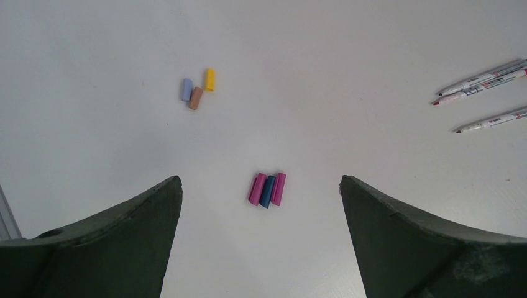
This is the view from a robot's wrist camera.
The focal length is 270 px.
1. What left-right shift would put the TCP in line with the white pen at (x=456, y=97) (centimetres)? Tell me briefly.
26.2 centimeters to the right, approximately.
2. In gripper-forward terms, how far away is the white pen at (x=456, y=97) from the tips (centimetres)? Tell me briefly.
20.1 centimeters more.
